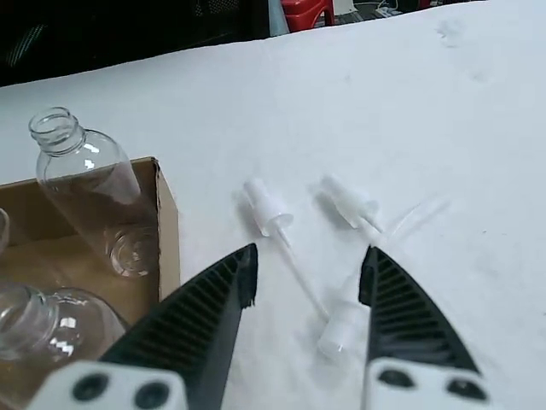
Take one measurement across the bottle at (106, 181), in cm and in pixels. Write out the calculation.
Real size ≈ 4.5 cm
Edge pixels: (66, 217), (129, 162)
Apparent size = √((129 - 66)² + (217 - 162)²) = 84 px
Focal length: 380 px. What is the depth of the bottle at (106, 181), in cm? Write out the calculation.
Depth = focal length · real size / apparent size = 380 · 4.5 / 84 = 20.4 cm
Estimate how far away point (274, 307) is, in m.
0.230
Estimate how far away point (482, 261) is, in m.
0.242
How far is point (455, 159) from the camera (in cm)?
30.4
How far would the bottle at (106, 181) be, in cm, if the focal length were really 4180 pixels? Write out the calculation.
Depth = focal length · real size / apparent size = 4180 · 4.5 / 84 = 223.9 cm
